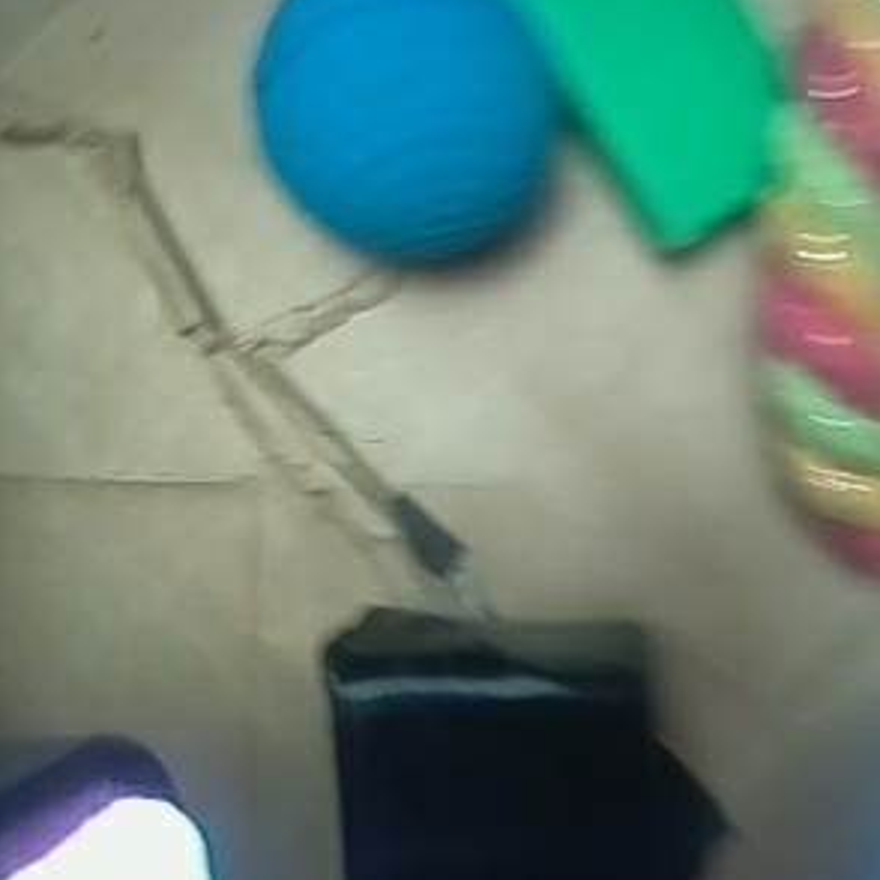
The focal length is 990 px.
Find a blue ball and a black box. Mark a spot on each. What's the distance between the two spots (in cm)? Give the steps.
Blue ball: at (405, 103), depth ≈ 12.6 cm
Black box: at (495, 818), depth ≈ 13.7 cm
Gap across the image ≈ 9.7 cm
Depth gap = 13.7 − 12.6 = 1.1 cm
Total distance = √(gap across the image² + depth gap²) = √(9.7² + 1.1²) = 9.8 cm
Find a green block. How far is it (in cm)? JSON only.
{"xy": [615, 10], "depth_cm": 14.0}
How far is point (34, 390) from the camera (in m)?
0.158
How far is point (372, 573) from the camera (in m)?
0.161
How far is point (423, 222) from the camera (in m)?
0.131
